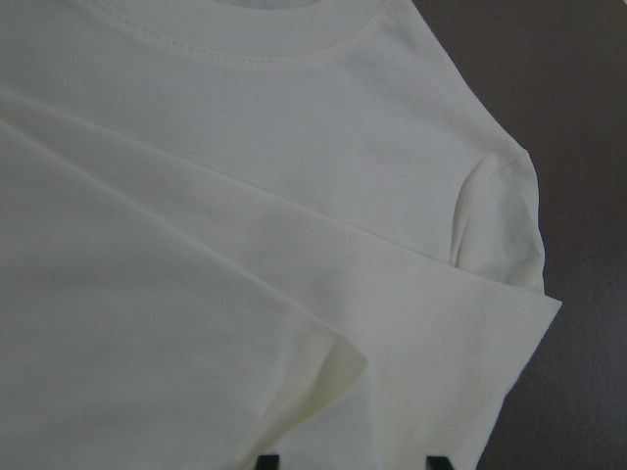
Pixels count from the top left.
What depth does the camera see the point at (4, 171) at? The camera is 0.132 m from the point at (4, 171).
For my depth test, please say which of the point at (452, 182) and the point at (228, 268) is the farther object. The point at (452, 182), by depth.
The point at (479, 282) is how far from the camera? I'd say 0.224 m.
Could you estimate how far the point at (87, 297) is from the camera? The depth is 0.140 m.
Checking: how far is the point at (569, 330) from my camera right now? It's roughly 0.271 m from the lens.
